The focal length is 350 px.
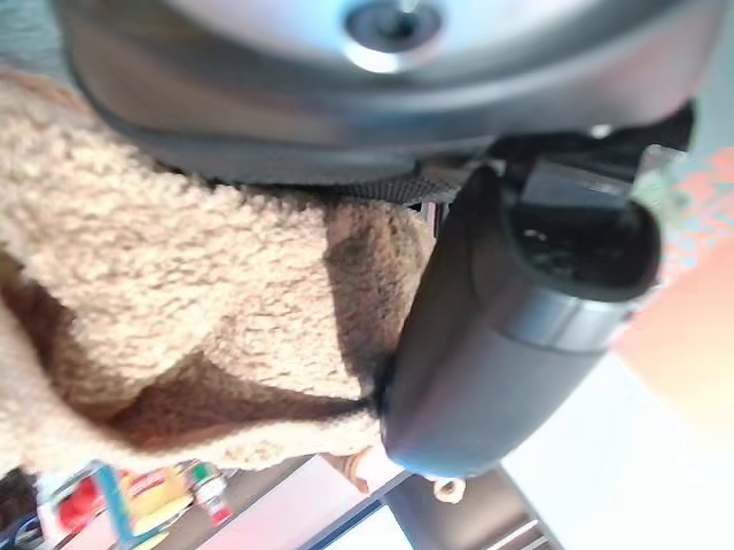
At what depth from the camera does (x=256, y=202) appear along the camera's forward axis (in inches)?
2.58

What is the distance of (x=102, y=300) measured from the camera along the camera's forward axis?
0.067 m

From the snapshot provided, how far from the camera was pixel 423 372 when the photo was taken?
70mm

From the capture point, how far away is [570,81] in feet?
0.143

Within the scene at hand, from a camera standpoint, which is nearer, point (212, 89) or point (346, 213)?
point (212, 89)

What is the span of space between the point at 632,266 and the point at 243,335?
0.070 meters

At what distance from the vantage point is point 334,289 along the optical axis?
0.077 meters

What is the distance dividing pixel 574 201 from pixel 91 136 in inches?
2.90

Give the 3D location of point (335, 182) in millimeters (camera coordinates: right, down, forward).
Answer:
(-9, -21, 69)

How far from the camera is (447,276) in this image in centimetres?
6.0

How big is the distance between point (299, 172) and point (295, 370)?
4.3 centimetres

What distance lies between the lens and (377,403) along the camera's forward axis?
90mm

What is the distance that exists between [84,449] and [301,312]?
56 mm

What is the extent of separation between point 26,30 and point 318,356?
0.229 feet

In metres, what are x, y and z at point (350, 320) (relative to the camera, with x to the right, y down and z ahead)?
(-0.008, 0.007, 0.080)

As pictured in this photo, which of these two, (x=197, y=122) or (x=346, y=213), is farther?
(x=346, y=213)

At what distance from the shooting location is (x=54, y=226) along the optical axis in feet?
0.194

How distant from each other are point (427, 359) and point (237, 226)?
0.044 meters

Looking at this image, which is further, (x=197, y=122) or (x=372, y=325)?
(x=372, y=325)

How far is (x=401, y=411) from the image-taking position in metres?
0.078

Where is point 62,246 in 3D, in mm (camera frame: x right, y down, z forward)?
(-57, -8, 62)
